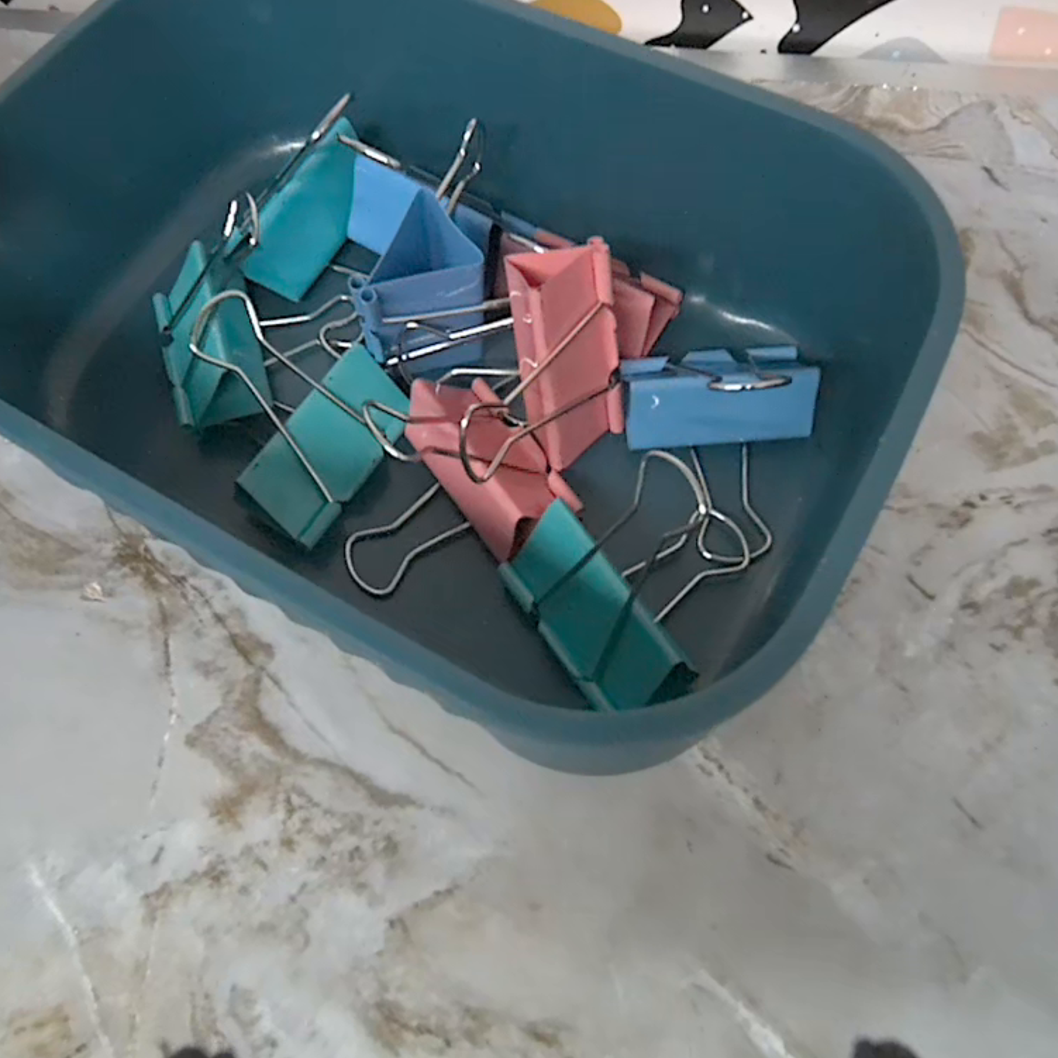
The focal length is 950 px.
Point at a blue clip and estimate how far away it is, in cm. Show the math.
Position in the image: (717, 396)
Edge pixels: (626, 404), (817, 388)
Span in pixels = sqrt((817 - 626)^2 + (404 - 388)^2) = 192 px
Actual span ≈ 5.1 cm
Depth = focal length * actual span / span in pixels = 950 * 5.1 / 192 = 25.2 cm
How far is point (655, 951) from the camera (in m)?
0.212
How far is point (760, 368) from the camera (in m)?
0.257
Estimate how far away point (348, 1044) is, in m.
0.207
